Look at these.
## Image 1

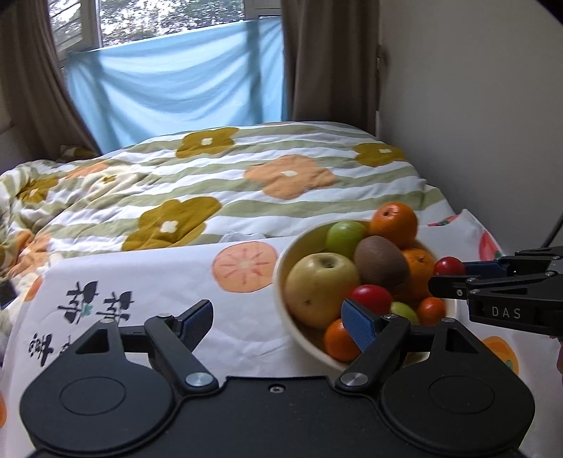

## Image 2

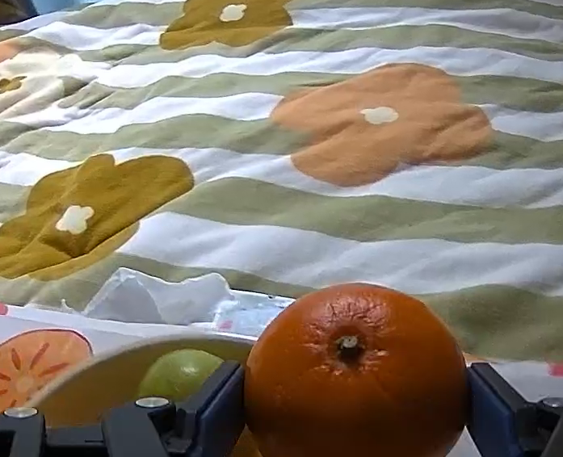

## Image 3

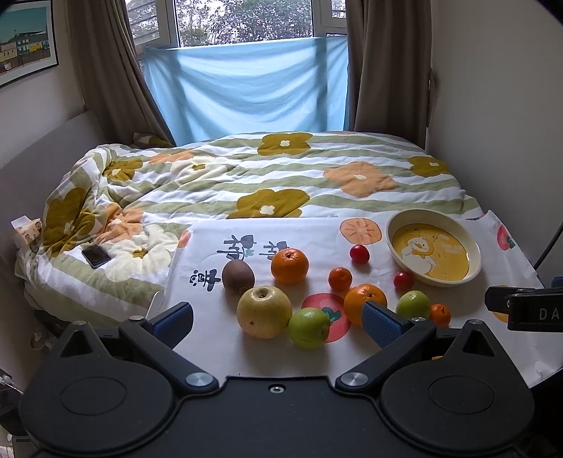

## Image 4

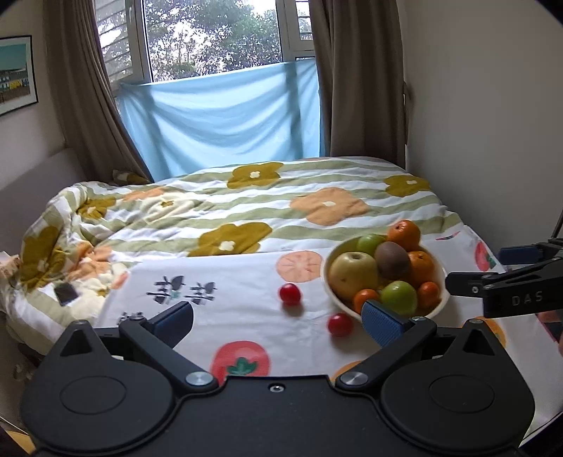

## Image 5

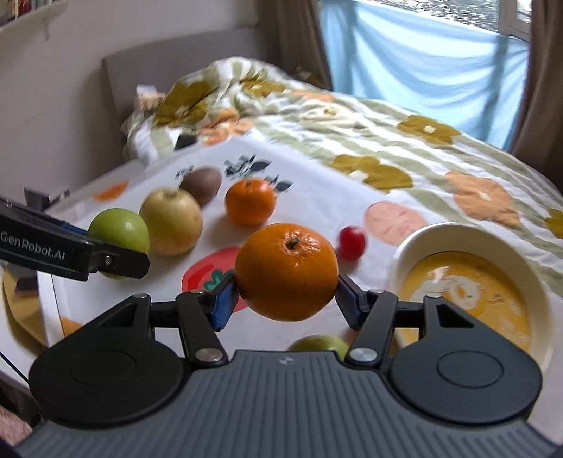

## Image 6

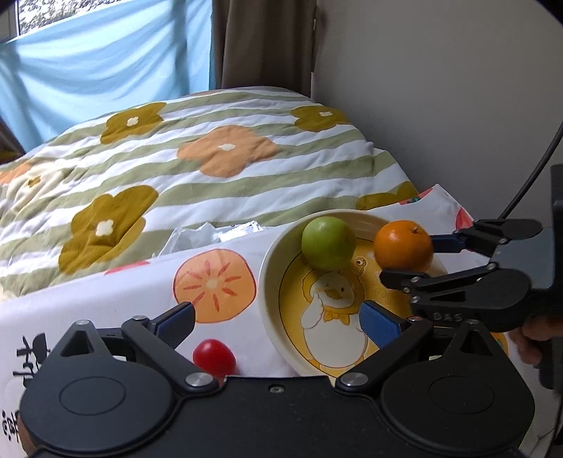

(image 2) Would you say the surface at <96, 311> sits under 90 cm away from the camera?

Yes

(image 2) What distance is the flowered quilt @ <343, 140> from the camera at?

74.7 cm

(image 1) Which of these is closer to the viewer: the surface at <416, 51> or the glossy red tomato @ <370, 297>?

The glossy red tomato @ <370, 297>

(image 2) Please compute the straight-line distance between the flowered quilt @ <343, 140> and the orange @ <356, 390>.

65.0 cm

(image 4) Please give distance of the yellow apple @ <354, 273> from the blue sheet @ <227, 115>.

149.4 cm

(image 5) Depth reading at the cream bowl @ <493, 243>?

22.8 cm

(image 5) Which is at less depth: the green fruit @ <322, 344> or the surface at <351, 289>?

The surface at <351, 289>

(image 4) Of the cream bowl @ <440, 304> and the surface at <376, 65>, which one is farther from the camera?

The surface at <376, 65>

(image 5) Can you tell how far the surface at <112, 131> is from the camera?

110.9 cm

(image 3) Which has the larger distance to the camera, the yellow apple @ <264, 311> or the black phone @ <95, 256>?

The black phone

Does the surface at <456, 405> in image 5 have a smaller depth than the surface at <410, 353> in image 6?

Yes

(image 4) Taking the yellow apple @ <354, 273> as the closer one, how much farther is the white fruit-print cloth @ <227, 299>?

6.8 cm

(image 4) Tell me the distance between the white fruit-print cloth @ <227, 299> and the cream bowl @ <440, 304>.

31.4 cm

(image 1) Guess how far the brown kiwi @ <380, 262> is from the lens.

22.3 cm

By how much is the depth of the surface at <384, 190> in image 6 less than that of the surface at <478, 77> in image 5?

33.2 cm

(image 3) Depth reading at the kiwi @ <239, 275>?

39.1 cm

